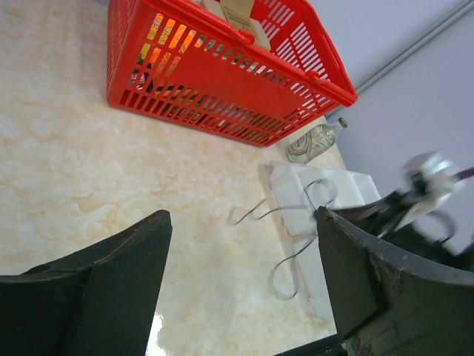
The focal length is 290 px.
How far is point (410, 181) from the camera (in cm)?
29.4
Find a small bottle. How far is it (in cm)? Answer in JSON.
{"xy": [318, 140], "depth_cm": 69.7}
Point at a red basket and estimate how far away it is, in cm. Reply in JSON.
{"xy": [209, 81], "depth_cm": 46.6}
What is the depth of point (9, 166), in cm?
35.8
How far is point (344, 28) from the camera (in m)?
0.806
